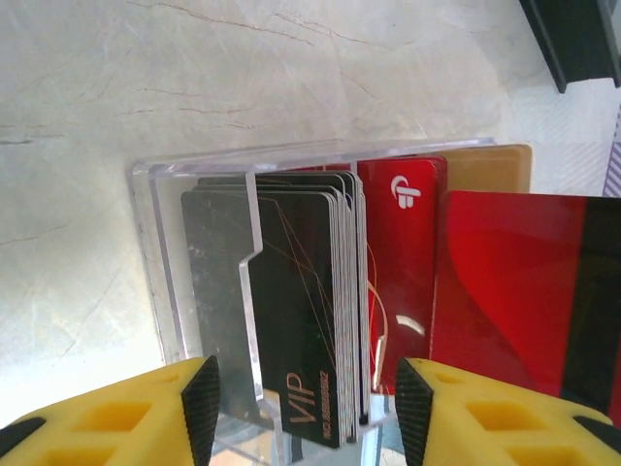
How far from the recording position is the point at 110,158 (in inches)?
4.68

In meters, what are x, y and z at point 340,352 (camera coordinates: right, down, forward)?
(0.011, 0.036, 0.116)

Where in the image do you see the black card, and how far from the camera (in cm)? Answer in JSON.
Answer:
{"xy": [296, 320], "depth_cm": 11.7}

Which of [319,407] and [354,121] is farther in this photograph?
[354,121]

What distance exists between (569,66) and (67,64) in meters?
0.366

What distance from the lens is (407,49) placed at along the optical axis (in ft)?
0.656

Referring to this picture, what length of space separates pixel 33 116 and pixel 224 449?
138 millimetres

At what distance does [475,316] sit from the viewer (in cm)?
12.2

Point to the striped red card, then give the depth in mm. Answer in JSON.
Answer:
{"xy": [514, 291], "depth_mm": 112}

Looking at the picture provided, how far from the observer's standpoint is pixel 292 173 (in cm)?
11.3

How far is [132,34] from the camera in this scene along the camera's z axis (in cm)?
11.7

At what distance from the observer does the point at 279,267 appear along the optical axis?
114 millimetres

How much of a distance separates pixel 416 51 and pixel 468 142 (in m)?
0.077

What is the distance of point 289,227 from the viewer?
0.360ft

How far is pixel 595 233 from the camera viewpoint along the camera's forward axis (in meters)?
0.097

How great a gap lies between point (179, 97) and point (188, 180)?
2.8 cm

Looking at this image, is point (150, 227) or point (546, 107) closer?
point (150, 227)

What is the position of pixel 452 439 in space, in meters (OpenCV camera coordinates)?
(0.024, 0.033, 0.061)
